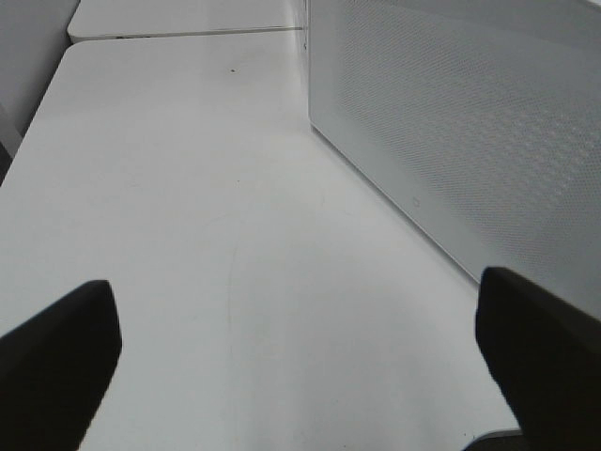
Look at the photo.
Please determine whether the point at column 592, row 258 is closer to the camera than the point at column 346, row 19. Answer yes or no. Yes.
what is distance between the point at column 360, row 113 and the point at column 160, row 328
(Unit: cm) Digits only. 26.9
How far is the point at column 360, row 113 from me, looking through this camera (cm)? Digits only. 45.2
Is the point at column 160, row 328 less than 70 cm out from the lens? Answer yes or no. Yes.
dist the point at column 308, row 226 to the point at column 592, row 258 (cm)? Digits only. 24.4
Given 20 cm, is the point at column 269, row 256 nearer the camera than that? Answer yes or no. No.
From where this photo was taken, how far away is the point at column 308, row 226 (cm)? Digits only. 46.3
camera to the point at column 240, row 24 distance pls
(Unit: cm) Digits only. 72.7
